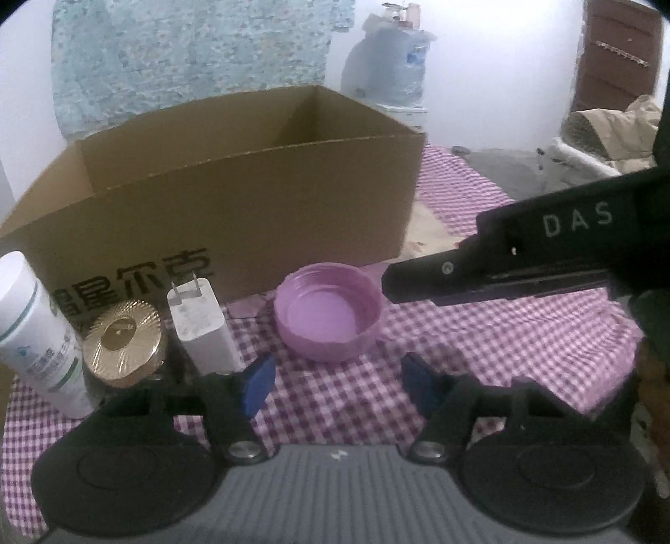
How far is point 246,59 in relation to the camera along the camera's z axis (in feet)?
3.459

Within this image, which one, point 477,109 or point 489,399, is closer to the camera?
point 489,399

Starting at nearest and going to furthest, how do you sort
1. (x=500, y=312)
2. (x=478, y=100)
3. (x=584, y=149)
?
(x=500, y=312), (x=584, y=149), (x=478, y=100)

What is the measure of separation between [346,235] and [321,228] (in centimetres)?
2.3

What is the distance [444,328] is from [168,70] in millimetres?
1413

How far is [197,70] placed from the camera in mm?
994

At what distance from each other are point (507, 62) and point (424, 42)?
0.899 m

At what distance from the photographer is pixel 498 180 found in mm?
1654

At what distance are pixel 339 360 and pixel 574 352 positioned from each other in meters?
0.200

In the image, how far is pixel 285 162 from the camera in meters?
0.168

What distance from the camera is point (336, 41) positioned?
1.155 meters

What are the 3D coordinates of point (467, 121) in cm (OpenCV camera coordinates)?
(82.4, -104.6, 170.1)

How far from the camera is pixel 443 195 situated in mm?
370

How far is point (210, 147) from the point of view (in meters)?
0.327

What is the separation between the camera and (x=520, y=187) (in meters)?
1.623

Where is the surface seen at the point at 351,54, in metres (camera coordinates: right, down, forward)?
(0.055, -1.118, 1.229)

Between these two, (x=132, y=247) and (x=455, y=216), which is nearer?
(x=132, y=247)
